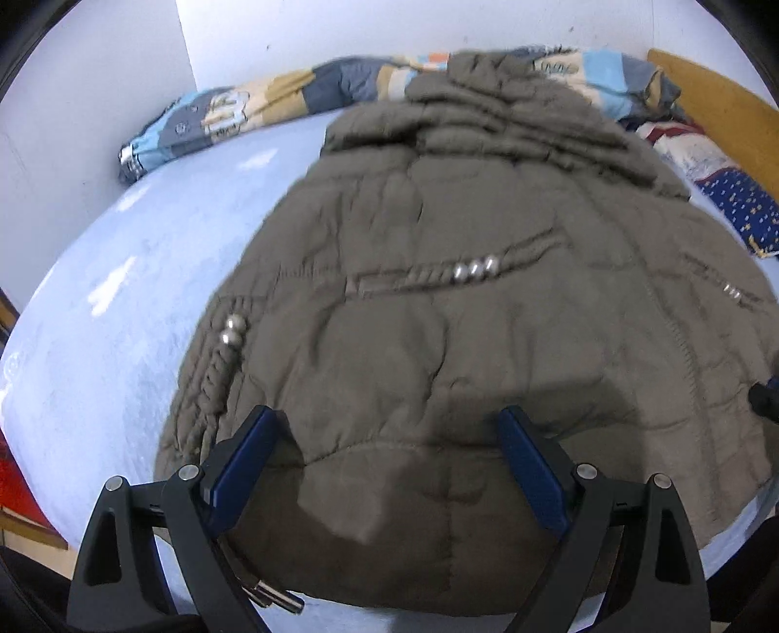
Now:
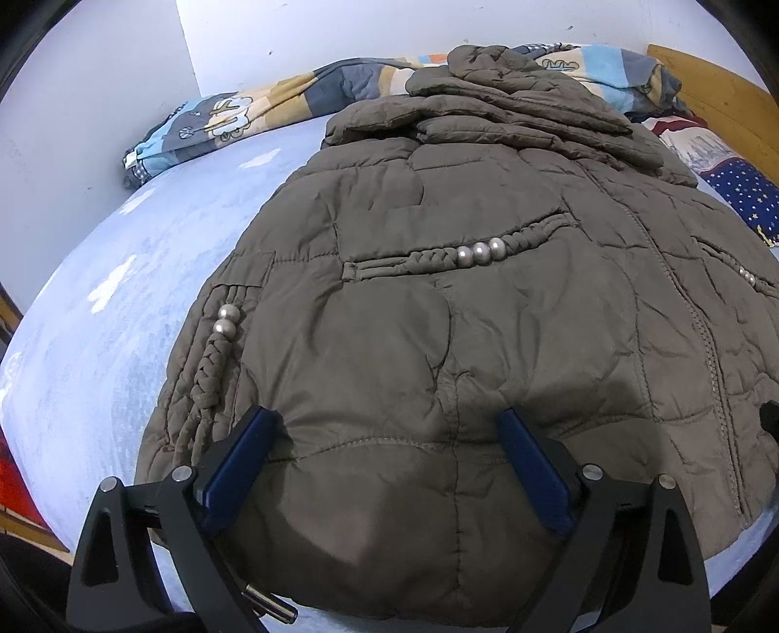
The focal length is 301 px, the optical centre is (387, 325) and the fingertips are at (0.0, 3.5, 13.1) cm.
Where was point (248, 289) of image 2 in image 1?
[253, 301]
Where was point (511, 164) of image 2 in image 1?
[507, 180]
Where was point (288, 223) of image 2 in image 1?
[292, 238]
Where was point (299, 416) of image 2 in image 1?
[302, 418]
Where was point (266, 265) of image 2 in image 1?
[271, 278]
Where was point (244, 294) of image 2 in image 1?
[250, 306]
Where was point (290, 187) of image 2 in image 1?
[292, 199]
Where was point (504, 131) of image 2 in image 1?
[502, 145]
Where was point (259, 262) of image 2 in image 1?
[264, 275]
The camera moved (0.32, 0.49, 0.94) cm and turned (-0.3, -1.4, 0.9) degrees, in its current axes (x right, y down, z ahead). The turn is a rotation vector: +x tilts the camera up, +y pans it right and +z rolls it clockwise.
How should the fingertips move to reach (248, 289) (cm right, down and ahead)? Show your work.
Same point in image 1: (253, 301)
Lens distortion: too large to triangulate
Estimated depth: about 13.7 cm
Right of the camera: about -6.9 cm
Down from the camera: about -1.8 cm
From the fingertips = (right, down, depth) - fingertips = (-6.9, -1.8, 13.7) - (0.0, 3.5, 13.1) = (-6.9, -5.3, 0.6) cm
If I closed now, would that point be between the fingertips? no
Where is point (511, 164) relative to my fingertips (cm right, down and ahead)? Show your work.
Same point in image 1: (507, 180)
Lens distortion: too large to triangulate
Estimated depth: about 18.9 cm
Right of the camera: about 9.4 cm
Down from the camera: about -12.2 cm
From the fingertips = (right, down, depth) - fingertips = (9.4, -12.2, 18.9) - (0.0, 3.5, 13.1) = (9.4, -15.7, 5.8) cm
If I closed now, would that point be between the fingertips? no
